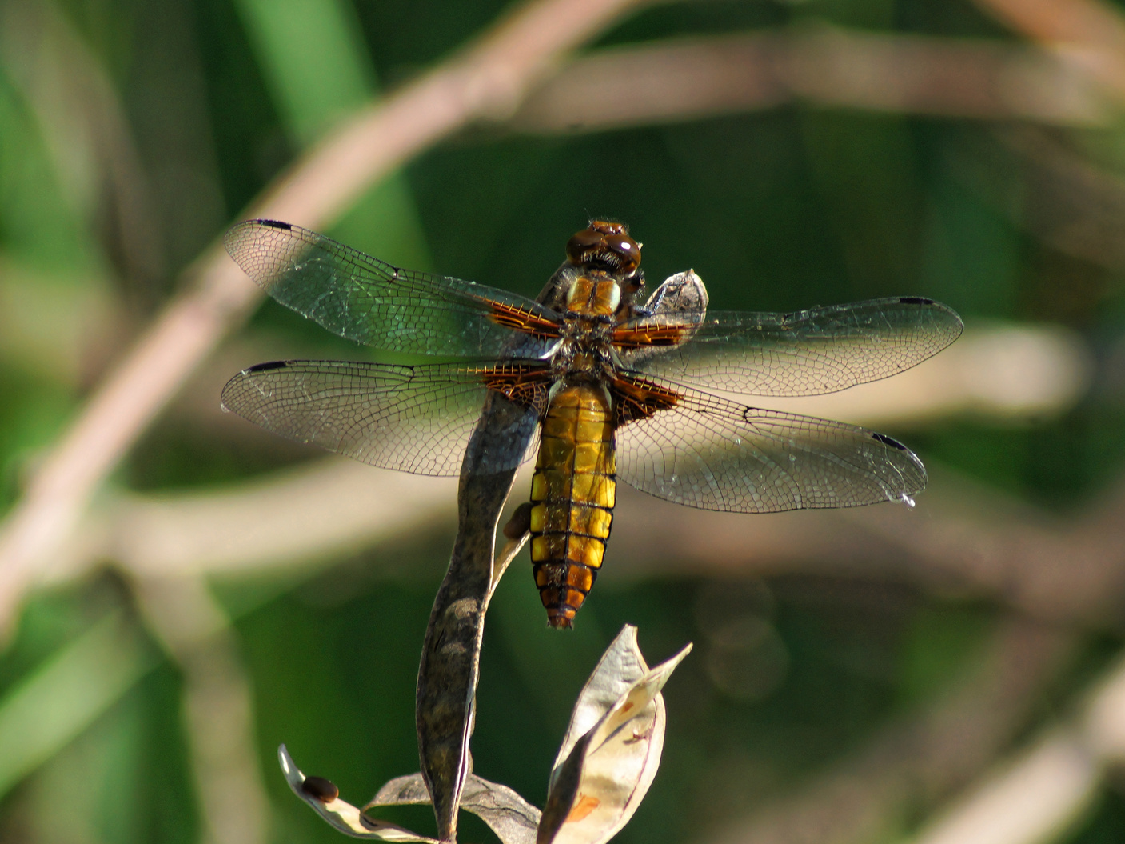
<question>what depth is the dragonfly seen at (585, 385) at
Measure in millimeters. Roughly is fine. Just the number.</question>
<answer>137</answer>
<question>Need depth of point (352, 412) from the camera. Measure in millimeters. Roughly is fine. Just the number.</question>
<answer>140</answer>
<question>From this vantage point, how far off is point (552, 454) (millimeters)? Roughly is fine. Just the number.</question>
<answer>132</answer>
<question>Between the dragonfly seen at (585, 385) and point (352, 412), how far is it (millimeters)? Roughly is fine. Just the number.</question>
<answer>24</answer>
<question>Compute the depth of point (670, 483) in camera coordinates. Measure in millimeters. Roughly is fine. Just the number.</question>
<answer>140</answer>
<question>What's the camera's distance to point (859, 450) (millimeters)? Roughly is fine. Just the number.</question>
<answer>142</answer>
<question>What distance is there between point (552, 454) and point (670, 483) (millimeters)? Roughly is fine. Just the number.</question>
<answer>15</answer>
